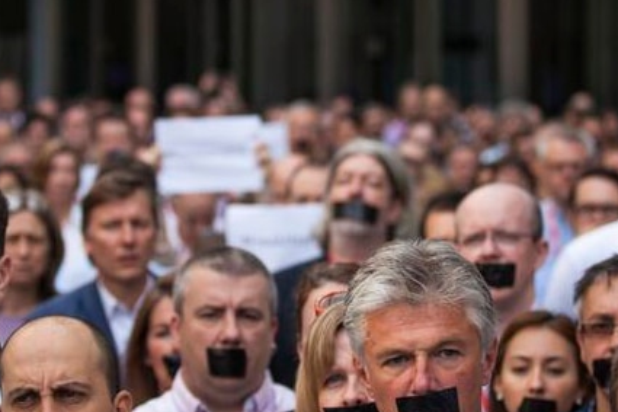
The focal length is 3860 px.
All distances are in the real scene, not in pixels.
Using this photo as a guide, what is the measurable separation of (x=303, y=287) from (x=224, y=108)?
19.6 m

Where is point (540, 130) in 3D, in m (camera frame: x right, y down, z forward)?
(1.80, -0.59, 29.96)

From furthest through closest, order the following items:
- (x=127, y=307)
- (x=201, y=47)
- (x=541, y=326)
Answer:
(x=201, y=47), (x=127, y=307), (x=541, y=326)

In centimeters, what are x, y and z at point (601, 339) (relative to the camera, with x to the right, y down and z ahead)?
(92, 42, 1221)

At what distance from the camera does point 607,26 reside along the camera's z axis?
52876mm

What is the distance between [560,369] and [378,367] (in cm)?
445

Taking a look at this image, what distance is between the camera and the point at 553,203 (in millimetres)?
22492

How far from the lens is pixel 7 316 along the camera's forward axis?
55.0 ft

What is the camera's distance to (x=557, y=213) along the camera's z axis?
73.3 feet

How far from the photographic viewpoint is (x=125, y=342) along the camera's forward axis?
52.3ft

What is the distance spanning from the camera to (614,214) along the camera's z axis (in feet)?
62.4

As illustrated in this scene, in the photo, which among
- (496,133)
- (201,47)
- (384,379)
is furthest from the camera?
(201,47)

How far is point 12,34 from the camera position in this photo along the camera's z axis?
51.9 metres

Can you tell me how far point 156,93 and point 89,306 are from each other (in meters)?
37.0

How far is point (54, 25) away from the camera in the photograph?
171 ft

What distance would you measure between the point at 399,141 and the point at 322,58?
70.1 ft

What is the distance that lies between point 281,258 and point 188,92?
1735cm

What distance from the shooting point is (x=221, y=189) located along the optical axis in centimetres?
2139

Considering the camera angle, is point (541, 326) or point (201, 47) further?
point (201, 47)

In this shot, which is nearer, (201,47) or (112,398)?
(112,398)

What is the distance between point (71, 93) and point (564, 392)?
39792mm

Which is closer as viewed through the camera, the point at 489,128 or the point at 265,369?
the point at 265,369

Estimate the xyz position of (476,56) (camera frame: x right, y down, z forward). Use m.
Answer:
(2.29, -2.06, 52.92)
